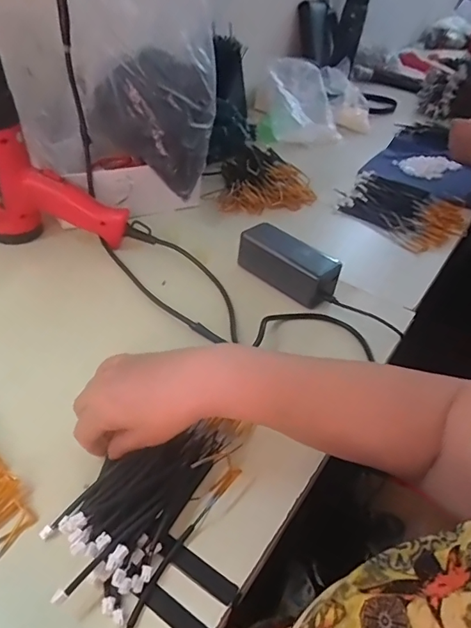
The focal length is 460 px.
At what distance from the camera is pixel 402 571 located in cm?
24.8

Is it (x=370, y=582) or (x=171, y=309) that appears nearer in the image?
(x=370, y=582)

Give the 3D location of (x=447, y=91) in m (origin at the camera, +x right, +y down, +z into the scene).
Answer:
(0.535, -0.560, 1.231)

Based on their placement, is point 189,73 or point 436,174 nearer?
point 189,73

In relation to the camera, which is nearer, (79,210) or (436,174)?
(79,210)

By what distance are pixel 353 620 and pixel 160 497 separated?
168mm

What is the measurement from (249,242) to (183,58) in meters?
0.252

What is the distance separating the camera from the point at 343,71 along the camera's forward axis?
118.0 cm

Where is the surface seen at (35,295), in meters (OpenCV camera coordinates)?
(-0.249, -0.023, 0.566)

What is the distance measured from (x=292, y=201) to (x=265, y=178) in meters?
0.060

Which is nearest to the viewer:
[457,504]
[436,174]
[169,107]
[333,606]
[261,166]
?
[333,606]

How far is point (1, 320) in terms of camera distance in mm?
527

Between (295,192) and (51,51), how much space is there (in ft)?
1.376

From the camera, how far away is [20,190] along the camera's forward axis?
571mm

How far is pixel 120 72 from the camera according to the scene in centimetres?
59.1

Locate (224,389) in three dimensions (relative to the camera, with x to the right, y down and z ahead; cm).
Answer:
(-0.8, 5.4, 32.4)

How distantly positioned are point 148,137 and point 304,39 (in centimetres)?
92.4

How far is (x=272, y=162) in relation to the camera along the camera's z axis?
2.733 ft

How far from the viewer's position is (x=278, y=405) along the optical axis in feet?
1.081

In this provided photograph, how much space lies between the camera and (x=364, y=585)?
242 millimetres

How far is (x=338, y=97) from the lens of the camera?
1170 millimetres

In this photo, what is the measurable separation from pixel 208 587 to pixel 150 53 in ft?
1.952

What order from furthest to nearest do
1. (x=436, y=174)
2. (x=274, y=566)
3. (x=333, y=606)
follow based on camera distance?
(x=436, y=174), (x=274, y=566), (x=333, y=606)
